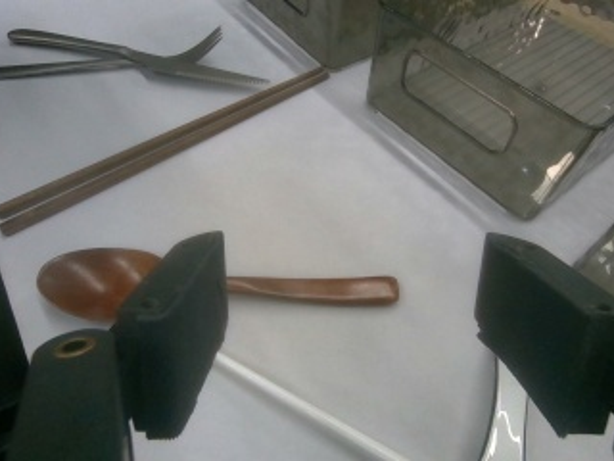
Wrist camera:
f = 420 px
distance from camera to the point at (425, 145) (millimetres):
290
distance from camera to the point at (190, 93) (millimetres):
324
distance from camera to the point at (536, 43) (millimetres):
373
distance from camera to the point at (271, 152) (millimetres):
289
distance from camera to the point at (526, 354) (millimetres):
82
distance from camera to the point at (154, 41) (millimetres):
364
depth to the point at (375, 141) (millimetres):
298
